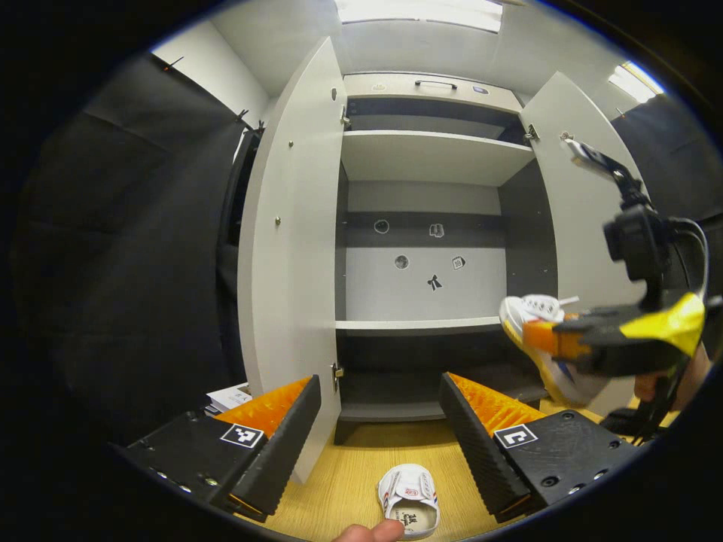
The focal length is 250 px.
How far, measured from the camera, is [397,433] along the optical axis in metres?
0.426

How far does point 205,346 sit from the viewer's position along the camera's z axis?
71.8 cm

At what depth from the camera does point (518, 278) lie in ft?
1.836

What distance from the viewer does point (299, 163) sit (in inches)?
9.51

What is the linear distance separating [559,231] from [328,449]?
2.285 ft

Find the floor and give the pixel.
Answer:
(352, 489)

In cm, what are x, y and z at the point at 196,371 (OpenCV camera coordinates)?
(-61.2, 40.1, 65.0)

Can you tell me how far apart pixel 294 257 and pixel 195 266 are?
2.315 ft

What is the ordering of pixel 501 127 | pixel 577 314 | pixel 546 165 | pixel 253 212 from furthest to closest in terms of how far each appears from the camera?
pixel 501 127 → pixel 546 165 → pixel 577 314 → pixel 253 212

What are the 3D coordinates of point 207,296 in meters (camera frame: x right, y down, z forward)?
(-0.578, 0.101, 0.762)

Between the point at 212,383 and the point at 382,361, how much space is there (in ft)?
2.243

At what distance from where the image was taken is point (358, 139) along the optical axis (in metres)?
0.457

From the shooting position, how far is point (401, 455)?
0.341 metres

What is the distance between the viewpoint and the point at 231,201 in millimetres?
886

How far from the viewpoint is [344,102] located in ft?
1.400

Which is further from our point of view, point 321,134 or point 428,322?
point 428,322

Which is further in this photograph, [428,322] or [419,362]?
[419,362]

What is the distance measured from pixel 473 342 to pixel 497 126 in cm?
72.1
